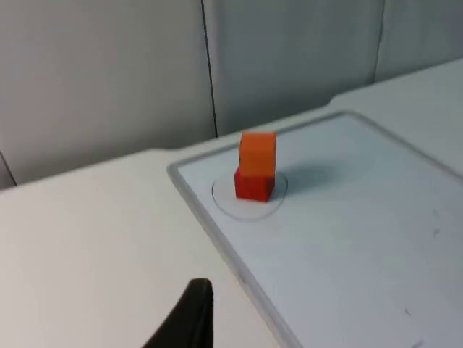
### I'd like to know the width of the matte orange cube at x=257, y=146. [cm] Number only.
5.1

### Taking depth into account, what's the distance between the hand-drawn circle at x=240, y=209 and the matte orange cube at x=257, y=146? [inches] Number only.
4.1

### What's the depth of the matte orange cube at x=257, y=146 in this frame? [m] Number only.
0.621

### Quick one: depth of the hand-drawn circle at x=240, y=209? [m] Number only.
0.667

